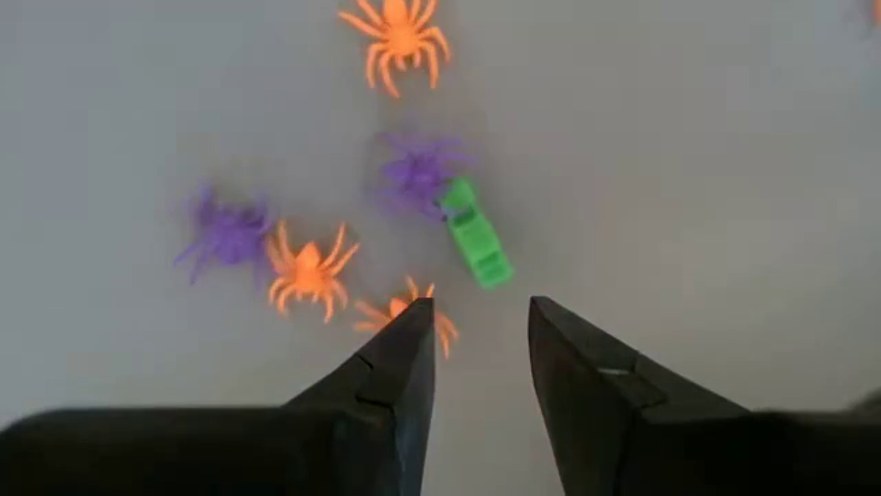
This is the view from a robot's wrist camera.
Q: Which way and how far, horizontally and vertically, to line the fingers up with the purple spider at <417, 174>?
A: left: 1.7 centimetres, up: 2.7 centimetres
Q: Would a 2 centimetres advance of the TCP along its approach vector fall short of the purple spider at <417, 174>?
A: yes
